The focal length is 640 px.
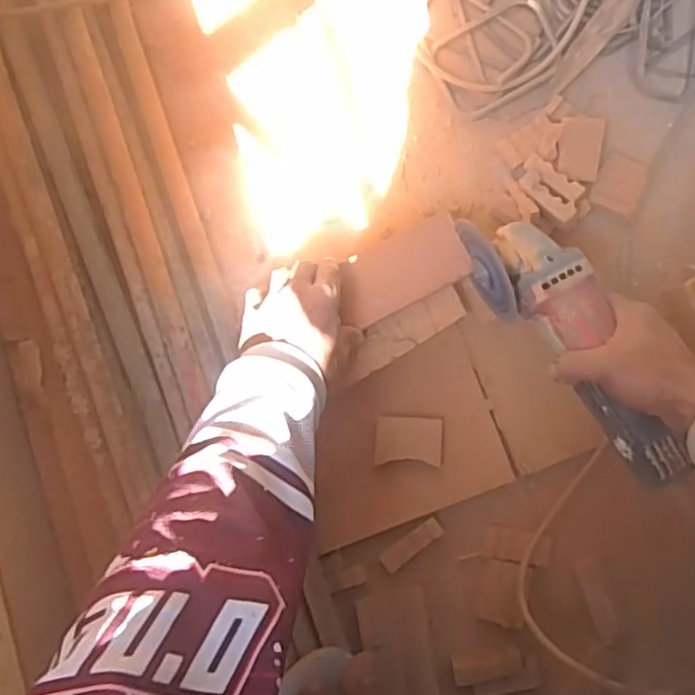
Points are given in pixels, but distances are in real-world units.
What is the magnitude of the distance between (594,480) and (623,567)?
83 millimetres

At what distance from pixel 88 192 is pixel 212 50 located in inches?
7.86

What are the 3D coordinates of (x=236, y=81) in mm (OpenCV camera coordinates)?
(-116, -282, 665)

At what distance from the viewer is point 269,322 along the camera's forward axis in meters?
0.499

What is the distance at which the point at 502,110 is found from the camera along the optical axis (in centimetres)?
64.4

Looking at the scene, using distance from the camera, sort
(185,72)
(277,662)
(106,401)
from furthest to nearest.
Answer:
(185,72)
(106,401)
(277,662)

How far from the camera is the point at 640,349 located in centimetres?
46.8

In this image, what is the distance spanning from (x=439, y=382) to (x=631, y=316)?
0.199 metres

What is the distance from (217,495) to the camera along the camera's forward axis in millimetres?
379

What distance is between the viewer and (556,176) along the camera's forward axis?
1.977ft

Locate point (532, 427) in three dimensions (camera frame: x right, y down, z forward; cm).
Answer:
(18.1, 7.6, 61.4)

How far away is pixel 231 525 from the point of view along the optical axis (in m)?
0.364

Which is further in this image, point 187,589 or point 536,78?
point 536,78

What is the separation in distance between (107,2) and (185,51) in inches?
3.46

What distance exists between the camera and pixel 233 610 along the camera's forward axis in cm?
33.1

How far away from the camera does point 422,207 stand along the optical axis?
2.118 ft

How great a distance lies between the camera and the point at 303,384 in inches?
17.79

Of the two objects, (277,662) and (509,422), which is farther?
(509,422)

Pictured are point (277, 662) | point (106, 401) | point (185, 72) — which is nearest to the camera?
point (277, 662)

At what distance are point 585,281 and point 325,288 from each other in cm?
21.5

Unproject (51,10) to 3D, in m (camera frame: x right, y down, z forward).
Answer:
(-0.292, -0.336, 0.637)

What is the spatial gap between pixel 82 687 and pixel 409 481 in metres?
0.371
